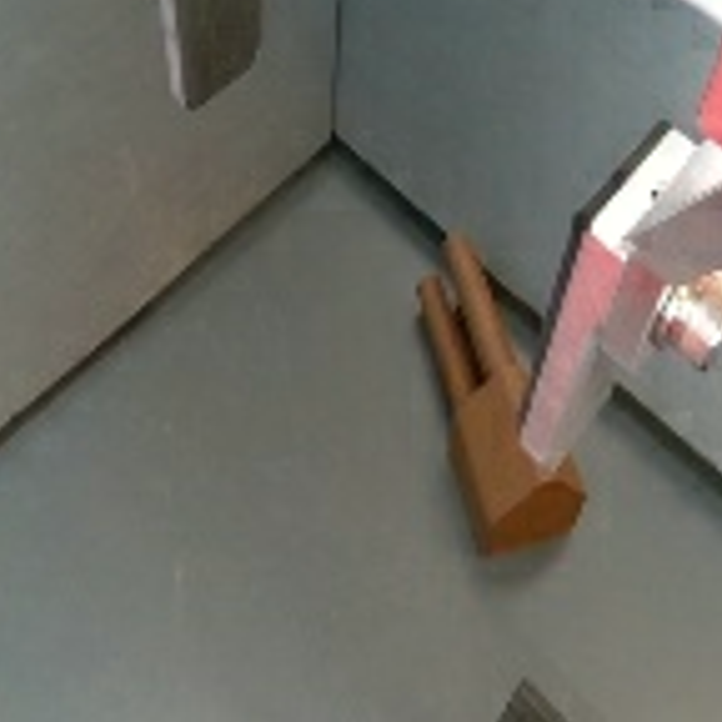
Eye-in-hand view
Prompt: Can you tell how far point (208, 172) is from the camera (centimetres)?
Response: about 37.0 cm

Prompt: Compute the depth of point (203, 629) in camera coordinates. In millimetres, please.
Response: about 293 mm

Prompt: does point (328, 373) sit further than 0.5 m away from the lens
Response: no

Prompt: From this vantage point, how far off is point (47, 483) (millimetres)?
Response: about 318 mm

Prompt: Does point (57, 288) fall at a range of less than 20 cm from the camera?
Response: no

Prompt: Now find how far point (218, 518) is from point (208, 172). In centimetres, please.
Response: about 12.9 cm

